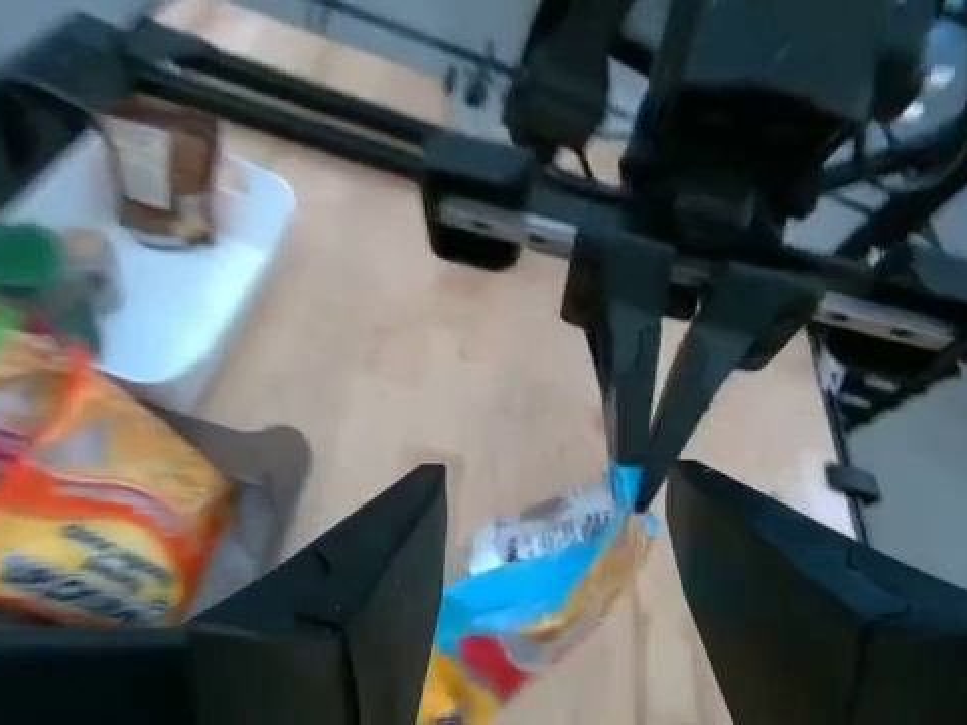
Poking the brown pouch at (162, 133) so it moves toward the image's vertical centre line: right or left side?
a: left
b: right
a
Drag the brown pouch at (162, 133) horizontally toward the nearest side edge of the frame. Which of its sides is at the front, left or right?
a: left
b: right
a
